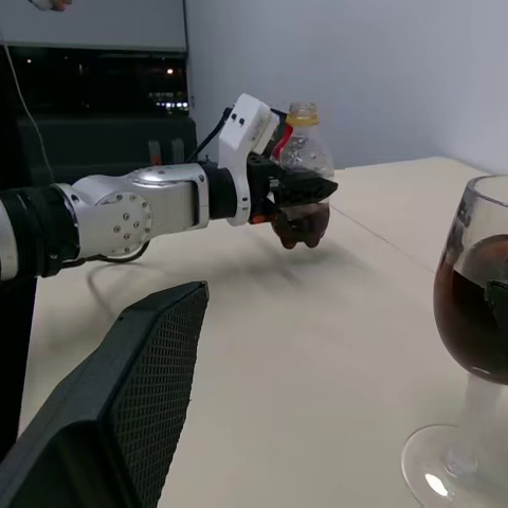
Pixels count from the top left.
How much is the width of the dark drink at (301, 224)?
approx. 6.0 centimetres
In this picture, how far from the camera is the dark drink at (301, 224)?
approx. 44.7 centimetres
